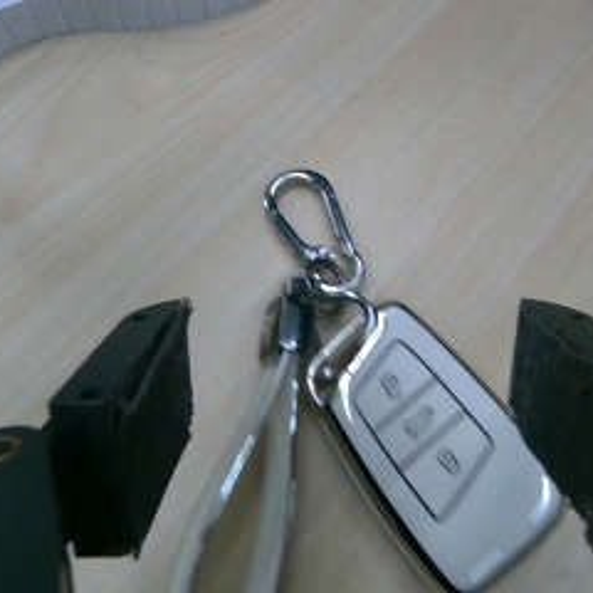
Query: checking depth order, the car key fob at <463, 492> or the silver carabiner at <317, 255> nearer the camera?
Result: the car key fob
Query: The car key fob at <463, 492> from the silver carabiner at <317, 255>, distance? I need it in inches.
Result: 3.0 in
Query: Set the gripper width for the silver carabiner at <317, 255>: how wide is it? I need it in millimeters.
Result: 19 mm
